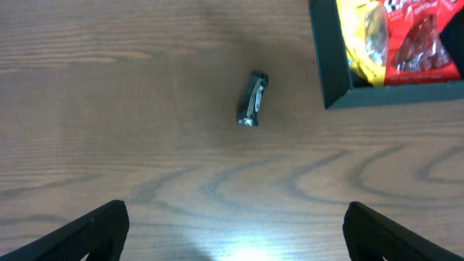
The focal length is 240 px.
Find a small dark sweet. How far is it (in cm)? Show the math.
Location: (247, 113)
Opposite edges: (246, 126), (258, 72)
Apparent size = sqrt((258 - 246)^2 + (126 - 72)^2) = 55 px
True size: about 8.3 cm
Depth = focal length * true size / apparent size = 240 * 8.3 / 55 = 36.2 cm
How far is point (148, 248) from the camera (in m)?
0.320
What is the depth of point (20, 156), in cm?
35.0
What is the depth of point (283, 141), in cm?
34.5
